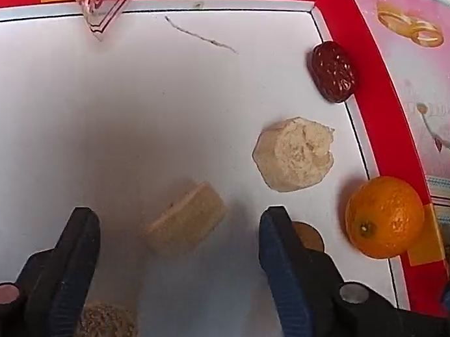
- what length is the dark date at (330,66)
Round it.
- Roughly 0.03m
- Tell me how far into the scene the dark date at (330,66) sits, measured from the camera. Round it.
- Roughly 0.17m
